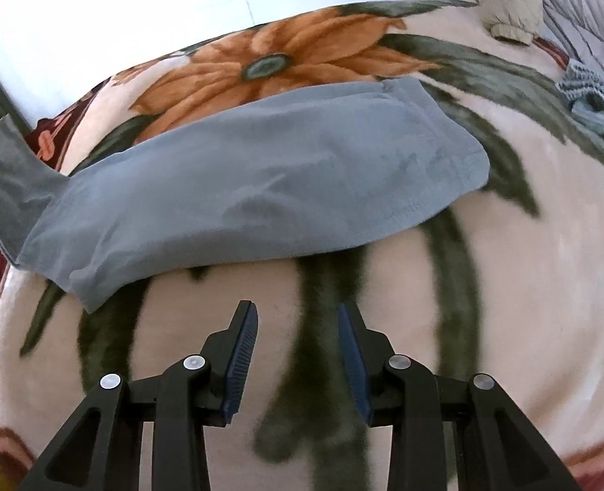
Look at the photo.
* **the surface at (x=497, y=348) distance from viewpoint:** 11.3 cm
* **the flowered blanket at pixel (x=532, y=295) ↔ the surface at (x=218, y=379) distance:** 15.6 cm
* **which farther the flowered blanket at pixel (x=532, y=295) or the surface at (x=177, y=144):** the surface at (x=177, y=144)
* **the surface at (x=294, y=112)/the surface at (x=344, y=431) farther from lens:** the surface at (x=294, y=112)
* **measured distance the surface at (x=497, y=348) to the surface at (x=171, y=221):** 20.7 cm
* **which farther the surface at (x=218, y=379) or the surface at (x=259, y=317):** the surface at (x=259, y=317)
